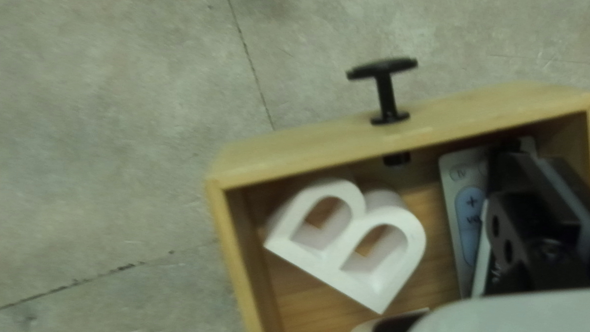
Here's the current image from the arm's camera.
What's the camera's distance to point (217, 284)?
14.5 inches
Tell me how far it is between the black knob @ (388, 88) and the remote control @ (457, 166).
2.2 inches
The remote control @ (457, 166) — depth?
9.3 inches
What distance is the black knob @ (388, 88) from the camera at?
8.4 inches
